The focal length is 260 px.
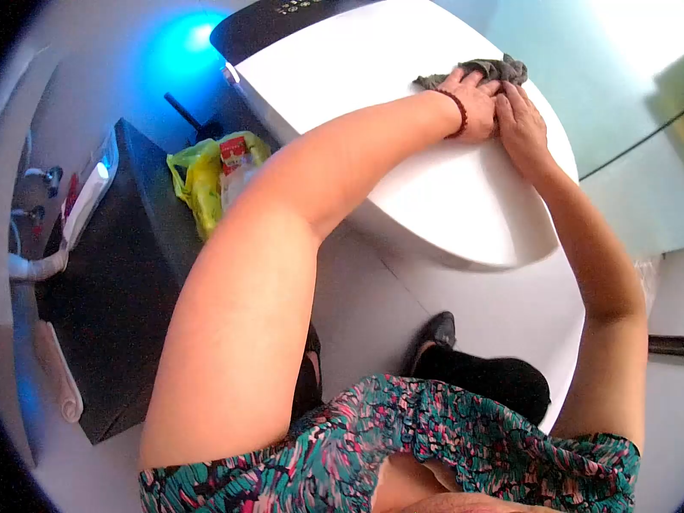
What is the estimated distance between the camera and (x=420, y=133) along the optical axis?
0.685ft

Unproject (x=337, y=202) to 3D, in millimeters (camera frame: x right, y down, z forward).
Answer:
(-3, -38, 186)

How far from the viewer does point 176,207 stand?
483 mm

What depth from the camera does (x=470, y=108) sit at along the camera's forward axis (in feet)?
0.752

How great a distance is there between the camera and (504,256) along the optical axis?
0.267 m

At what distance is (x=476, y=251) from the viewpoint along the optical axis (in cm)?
26.5

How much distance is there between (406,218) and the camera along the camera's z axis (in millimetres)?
267

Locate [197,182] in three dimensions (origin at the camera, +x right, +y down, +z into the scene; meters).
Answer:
(-0.296, -0.145, 0.463)

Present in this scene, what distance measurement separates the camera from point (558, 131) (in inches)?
10.45

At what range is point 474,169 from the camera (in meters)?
0.269

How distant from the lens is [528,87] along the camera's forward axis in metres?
0.278
